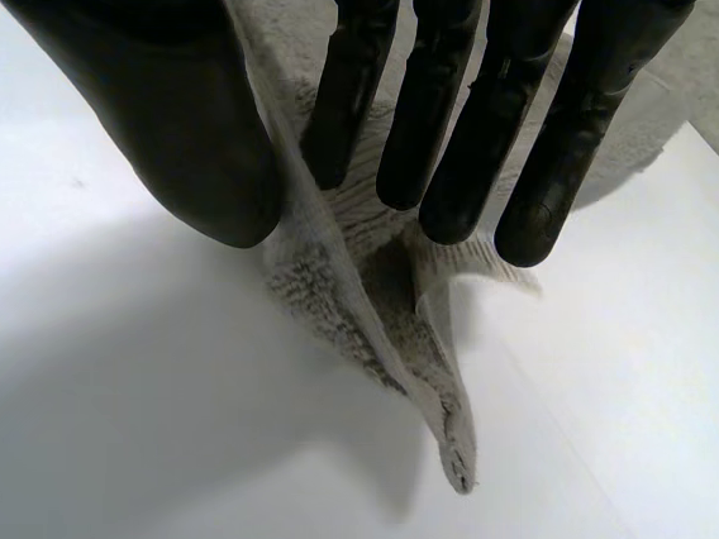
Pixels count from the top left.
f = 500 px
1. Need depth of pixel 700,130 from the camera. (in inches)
22.8
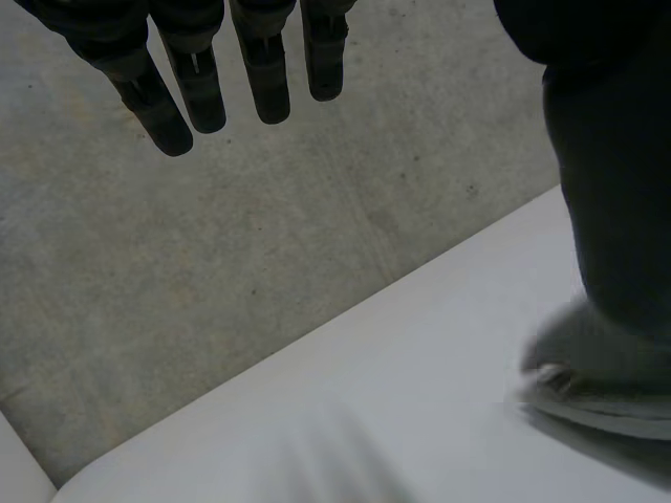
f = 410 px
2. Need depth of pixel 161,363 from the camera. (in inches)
23.6
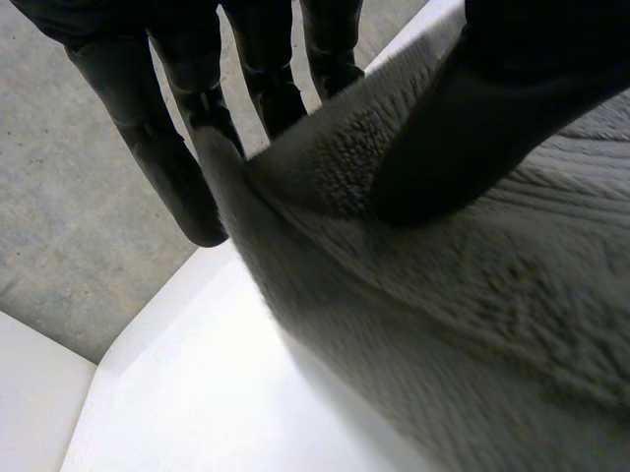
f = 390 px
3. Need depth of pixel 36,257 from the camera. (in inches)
18.4
